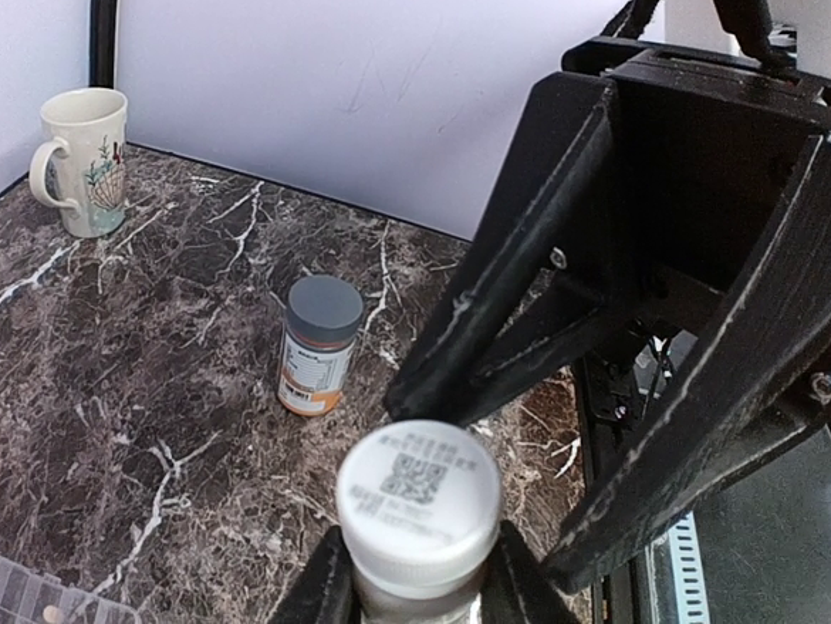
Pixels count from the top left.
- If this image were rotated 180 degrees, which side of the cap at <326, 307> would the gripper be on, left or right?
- left
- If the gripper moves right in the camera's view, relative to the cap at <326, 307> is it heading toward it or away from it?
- away from it
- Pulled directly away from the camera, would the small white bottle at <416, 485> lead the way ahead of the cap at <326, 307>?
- no
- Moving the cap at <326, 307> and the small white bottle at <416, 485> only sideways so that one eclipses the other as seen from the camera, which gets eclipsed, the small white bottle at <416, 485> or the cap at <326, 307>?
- the cap
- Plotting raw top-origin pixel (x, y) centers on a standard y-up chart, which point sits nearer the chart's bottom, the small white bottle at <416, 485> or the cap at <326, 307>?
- the cap
